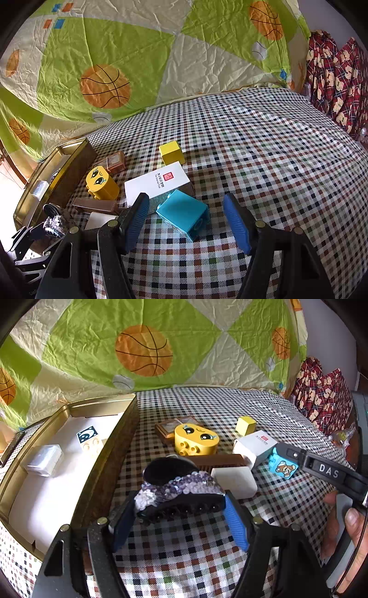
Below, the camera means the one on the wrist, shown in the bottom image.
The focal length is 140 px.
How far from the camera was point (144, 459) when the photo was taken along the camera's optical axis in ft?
0.625

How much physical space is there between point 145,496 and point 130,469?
0.090 m

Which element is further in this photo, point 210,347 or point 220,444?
point 210,347

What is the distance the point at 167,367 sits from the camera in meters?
0.342

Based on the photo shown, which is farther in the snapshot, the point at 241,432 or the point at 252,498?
the point at 241,432

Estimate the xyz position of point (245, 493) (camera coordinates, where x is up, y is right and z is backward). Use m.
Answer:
(-0.041, 0.071, -0.138)

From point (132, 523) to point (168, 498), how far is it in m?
0.033

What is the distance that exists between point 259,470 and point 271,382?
0.509m

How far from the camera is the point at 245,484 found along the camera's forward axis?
140 mm

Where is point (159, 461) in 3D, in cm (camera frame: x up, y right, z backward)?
(-0.4, -1.5, -10.4)

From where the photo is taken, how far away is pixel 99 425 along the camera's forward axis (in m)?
0.244

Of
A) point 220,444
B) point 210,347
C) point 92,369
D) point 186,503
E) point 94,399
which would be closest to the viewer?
point 186,503

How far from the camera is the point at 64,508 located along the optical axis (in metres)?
0.117

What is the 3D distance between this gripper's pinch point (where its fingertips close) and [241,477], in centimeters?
7.2

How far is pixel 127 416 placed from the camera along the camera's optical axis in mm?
190

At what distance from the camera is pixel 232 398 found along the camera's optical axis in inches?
15.04

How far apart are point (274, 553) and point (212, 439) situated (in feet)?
0.526

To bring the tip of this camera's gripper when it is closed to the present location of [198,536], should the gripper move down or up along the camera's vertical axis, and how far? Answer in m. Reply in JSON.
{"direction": "down", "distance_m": 0.043}

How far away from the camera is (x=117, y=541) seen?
66 mm

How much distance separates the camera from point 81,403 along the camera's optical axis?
24.3cm

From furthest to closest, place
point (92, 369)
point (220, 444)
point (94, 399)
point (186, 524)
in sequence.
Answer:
1. point (92, 369)
2. point (94, 399)
3. point (220, 444)
4. point (186, 524)

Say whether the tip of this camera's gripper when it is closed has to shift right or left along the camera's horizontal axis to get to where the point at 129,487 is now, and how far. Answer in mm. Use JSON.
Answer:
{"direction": "left", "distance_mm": 60}

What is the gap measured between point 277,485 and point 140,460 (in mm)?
198

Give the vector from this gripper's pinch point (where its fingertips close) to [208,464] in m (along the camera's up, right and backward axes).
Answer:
(0.025, 0.033, -0.026)

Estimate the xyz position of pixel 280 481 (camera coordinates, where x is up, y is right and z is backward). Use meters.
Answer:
(-0.037, 0.150, -0.167)

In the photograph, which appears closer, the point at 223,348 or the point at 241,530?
the point at 241,530

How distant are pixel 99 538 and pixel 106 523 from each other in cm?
1.4
